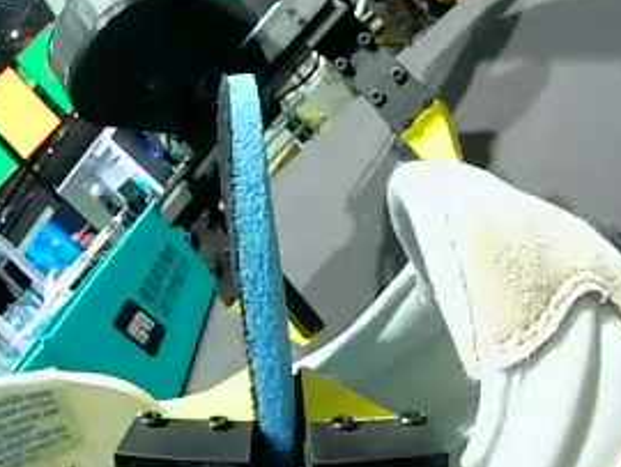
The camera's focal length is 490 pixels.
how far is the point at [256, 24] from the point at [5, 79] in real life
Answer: 272.1 inches.
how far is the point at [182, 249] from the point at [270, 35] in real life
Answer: 19.7 inches.
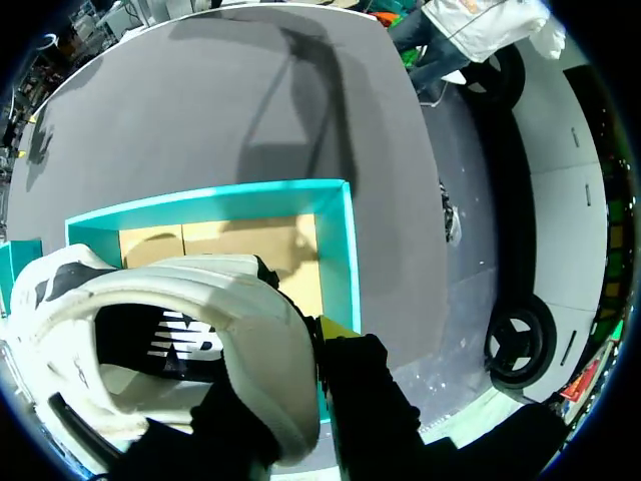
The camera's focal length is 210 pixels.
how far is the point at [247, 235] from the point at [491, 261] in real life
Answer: 85.9 inches.
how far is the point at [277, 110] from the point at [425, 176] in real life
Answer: 12.4 inches.
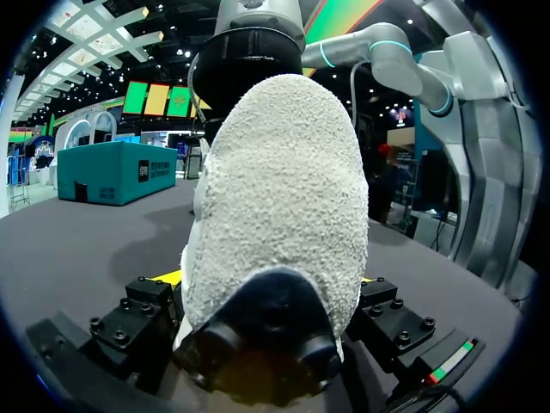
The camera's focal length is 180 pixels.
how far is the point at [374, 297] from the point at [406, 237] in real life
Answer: 14.2 inches.
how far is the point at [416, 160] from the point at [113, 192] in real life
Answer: 93.3 inches.
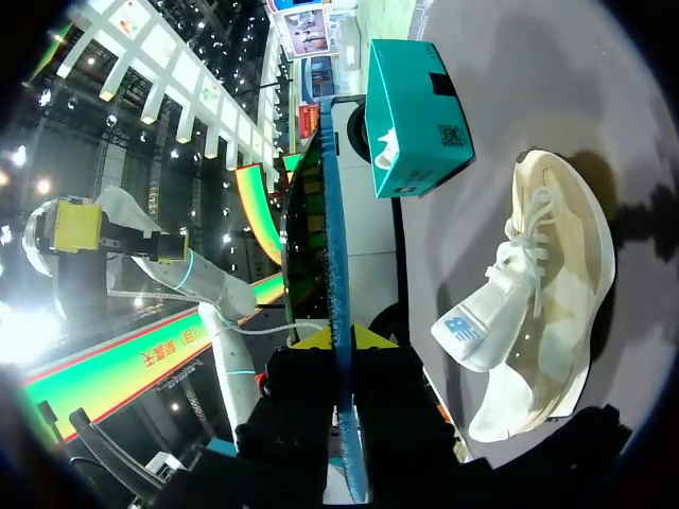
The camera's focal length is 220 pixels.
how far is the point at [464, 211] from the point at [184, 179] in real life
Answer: 263.6 inches.
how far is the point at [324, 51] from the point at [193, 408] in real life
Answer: 457.6 inches.
